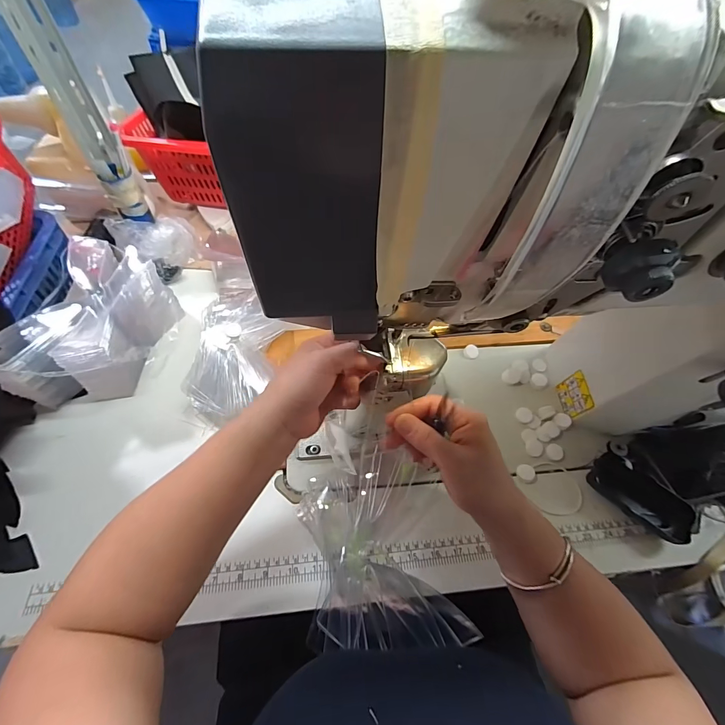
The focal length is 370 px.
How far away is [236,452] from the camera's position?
275 millimetres

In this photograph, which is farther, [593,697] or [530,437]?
[530,437]

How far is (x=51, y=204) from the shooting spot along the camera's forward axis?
2.157 ft

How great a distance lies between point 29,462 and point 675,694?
2.169 ft

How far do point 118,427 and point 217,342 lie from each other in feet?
0.560

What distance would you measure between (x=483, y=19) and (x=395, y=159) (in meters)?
0.037

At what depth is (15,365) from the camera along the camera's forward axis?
392 mm

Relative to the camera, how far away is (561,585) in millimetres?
295

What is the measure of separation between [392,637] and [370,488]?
0.139 metres

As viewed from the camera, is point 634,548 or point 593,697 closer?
point 593,697

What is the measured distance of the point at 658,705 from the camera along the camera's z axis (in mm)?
264

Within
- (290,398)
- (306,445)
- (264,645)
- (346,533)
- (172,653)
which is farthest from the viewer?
(172,653)

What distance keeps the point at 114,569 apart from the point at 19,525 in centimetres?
25.2

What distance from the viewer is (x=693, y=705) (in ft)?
0.895

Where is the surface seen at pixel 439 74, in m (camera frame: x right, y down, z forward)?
(0.020, -0.075, 0.095)

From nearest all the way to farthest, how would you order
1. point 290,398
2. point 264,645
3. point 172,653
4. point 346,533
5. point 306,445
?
point 290,398 < point 346,533 < point 306,445 < point 264,645 < point 172,653

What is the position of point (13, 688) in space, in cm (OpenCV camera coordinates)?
(-20.8, 19.4, 21.9)

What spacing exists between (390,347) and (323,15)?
0.243m

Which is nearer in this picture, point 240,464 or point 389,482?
point 240,464

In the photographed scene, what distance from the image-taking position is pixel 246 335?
1.526ft

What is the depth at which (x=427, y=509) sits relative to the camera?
42.2 centimetres

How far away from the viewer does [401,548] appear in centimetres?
40.3

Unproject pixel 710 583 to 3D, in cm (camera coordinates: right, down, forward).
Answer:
(38.4, 24.3, 40.5)
